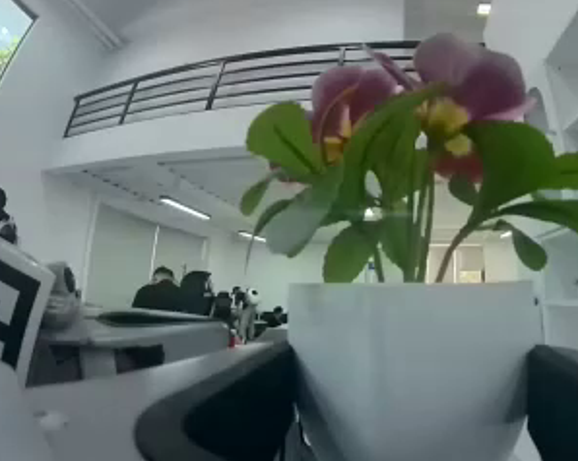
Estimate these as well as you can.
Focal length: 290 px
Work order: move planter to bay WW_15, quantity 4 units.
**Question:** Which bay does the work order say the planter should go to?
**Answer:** Bay WW_15

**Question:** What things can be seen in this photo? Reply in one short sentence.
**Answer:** A potted plant with flowers, black gripper jaws, a balcony railing, ceiling lights, desks and people in the background.

**Question:** Camera-wise, pixel x=383, y=307 or pixel x=388, y=33, which is closer? Reply in plain English.
**Answer:** Going with pixel x=383, y=307.

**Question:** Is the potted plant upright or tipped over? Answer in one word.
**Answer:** Upright

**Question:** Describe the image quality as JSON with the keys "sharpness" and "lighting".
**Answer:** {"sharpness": "soft", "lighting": "indoor, fairly bright"}

